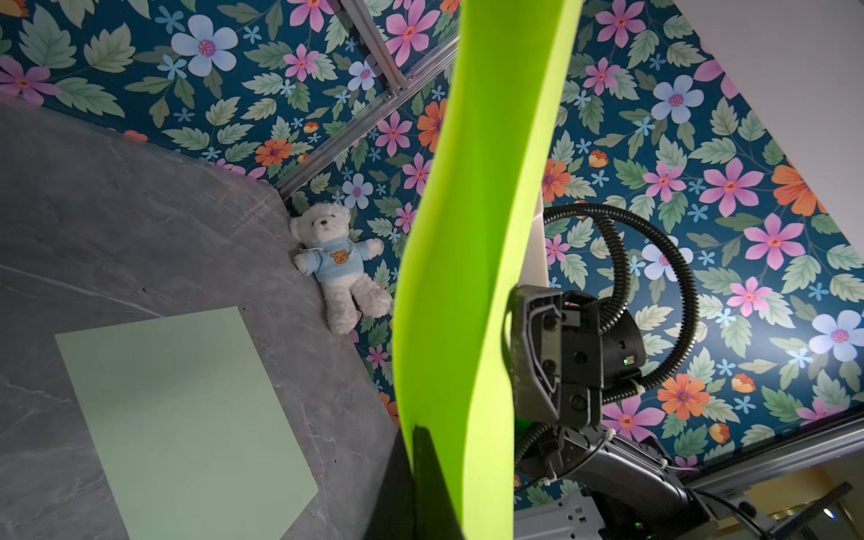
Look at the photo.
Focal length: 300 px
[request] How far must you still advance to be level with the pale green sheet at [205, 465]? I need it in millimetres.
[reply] Approx. 157 millimetres.
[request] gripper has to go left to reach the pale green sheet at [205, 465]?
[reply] yes
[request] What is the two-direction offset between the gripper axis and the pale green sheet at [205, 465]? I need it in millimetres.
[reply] Left: 249 millimetres; down: 262 millimetres.
